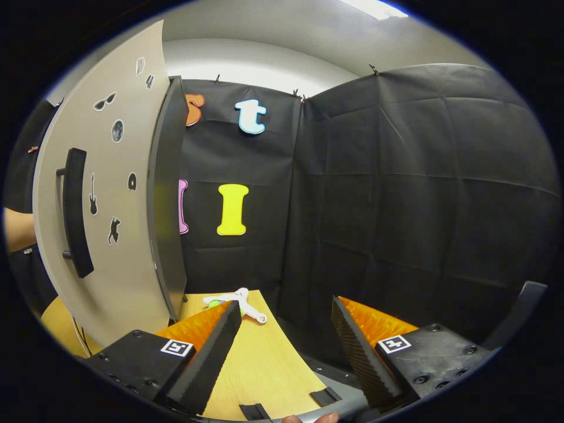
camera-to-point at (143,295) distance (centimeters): 28.9
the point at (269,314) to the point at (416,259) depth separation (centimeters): 15.3
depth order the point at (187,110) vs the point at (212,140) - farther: point at (212,140)
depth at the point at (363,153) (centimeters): 72.5
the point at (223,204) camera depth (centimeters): 99.4
